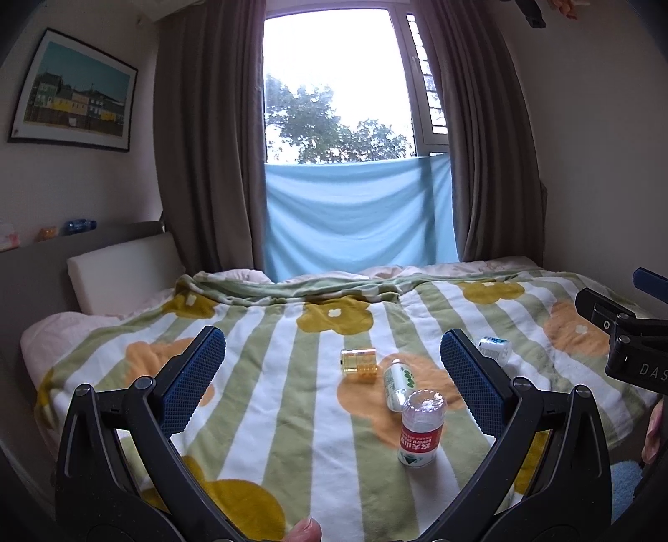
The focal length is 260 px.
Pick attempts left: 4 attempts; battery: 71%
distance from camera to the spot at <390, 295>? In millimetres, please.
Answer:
872
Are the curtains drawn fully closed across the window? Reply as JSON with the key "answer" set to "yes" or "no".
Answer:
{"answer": "no"}
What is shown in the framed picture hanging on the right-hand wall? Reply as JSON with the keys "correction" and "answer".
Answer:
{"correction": "The framed picture is on the left-hand wall, not the right.", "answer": "a row of buildings under a blue-green sky"}
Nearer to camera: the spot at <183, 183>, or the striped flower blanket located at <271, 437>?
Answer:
striped flower blanket located at <271, 437>
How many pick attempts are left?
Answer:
4 attempts
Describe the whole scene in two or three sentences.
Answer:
A bedroom is seen from behind a black two-jawed gripper held over a bed with a patterned cover. A few small bottles or containers are on the bed between and near the jaws. Behind it is a window with dark curtains, and a framed picture hangs on the left wall.
